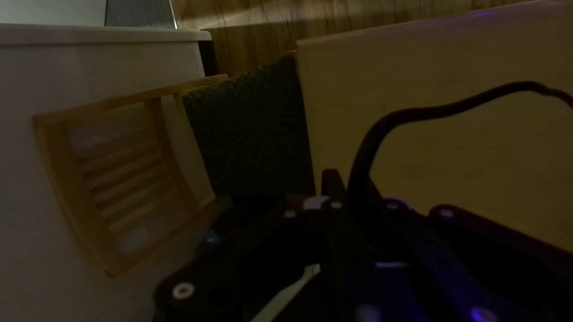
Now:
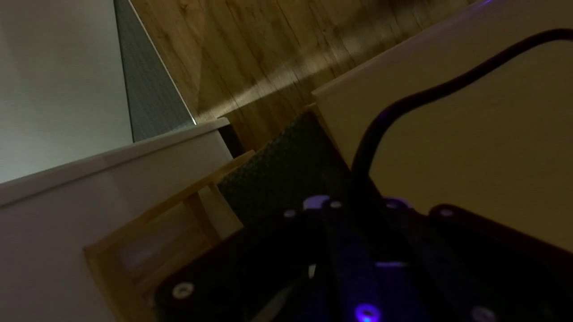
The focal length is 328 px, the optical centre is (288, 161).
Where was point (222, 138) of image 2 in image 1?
[199, 52]
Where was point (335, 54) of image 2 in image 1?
[336, 7]
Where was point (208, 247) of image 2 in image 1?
[157, 152]
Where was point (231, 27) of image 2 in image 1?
out of view
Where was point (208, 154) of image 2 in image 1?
[181, 63]
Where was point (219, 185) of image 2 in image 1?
[184, 98]
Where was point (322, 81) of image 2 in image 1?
[314, 30]
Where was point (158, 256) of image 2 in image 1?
[107, 146]
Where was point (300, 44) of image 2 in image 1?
out of view
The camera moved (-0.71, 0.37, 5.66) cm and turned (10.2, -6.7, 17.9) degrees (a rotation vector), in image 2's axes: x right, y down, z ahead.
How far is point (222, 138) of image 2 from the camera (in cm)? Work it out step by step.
Same point in image 1: (199, 52)
Lens distortion: small
With the camera's turn undone = (199, 52) rotated by (-10.2, 6.7, -17.9) degrees = (222, 140)
Shift in y = 140 − 138 = 2 px, too small to triangulate
Depth ≈ 146.9 cm
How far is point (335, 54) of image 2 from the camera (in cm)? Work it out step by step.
Same point in image 1: (336, 7)
Lens distortion: small
With the camera's turn undone = (336, 7) rotated by (-10.2, 6.7, -17.9) degrees = (332, 58)
Shift in y = 58 − 54 = 4 px, too small to triangulate
Depth ≈ 132.6 cm
